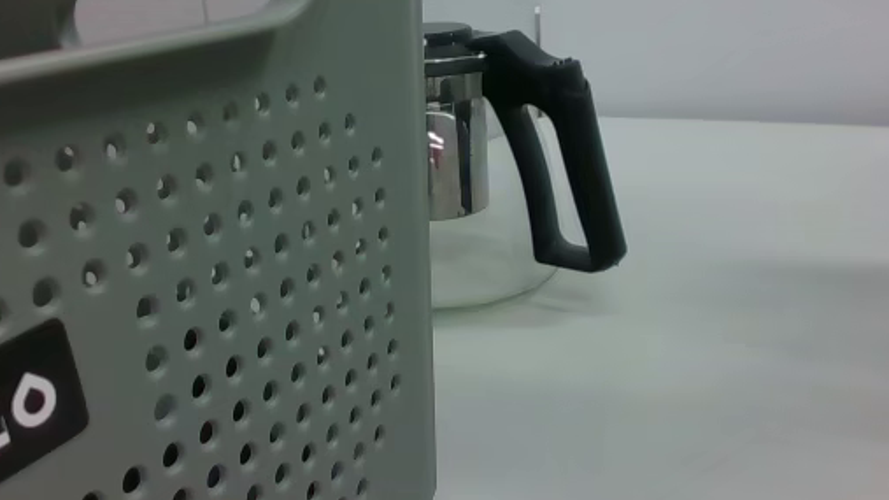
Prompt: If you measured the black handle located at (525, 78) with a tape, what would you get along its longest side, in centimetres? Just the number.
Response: 10.7

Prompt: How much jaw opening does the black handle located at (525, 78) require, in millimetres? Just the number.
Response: 39

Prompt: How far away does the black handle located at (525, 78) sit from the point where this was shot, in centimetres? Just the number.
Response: 44.6

